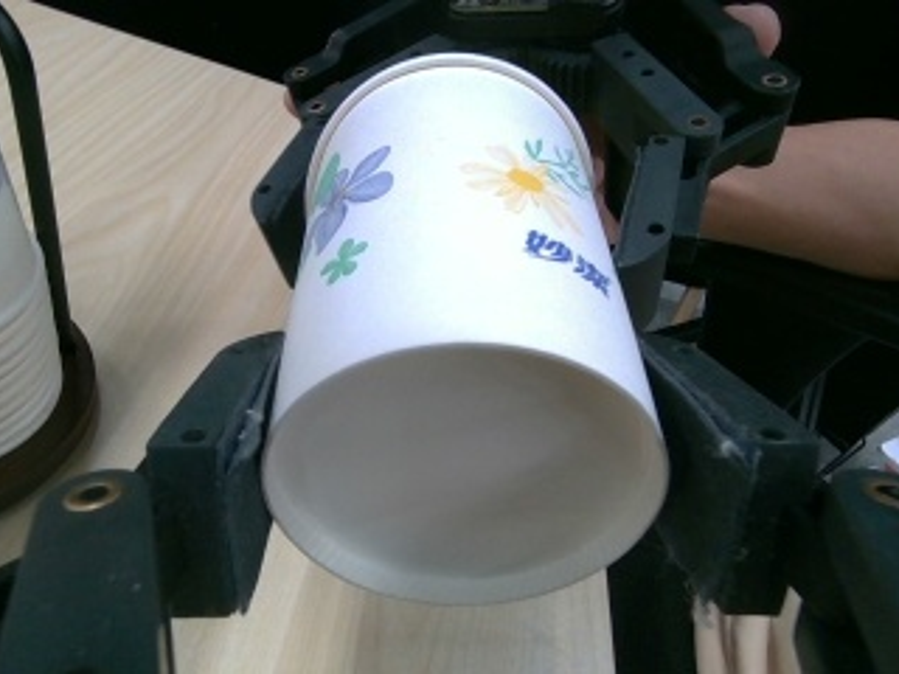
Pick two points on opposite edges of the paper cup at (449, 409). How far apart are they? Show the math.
Real size: about 8.8 cm
Opposite edges: (368, 82), (497, 600)
Size in the image = sqrt((497 - 368)^2 + (600 - 82)^2) = 534 px
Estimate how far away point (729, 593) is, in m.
0.069
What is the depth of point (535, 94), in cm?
10.5
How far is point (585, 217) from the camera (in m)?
0.086
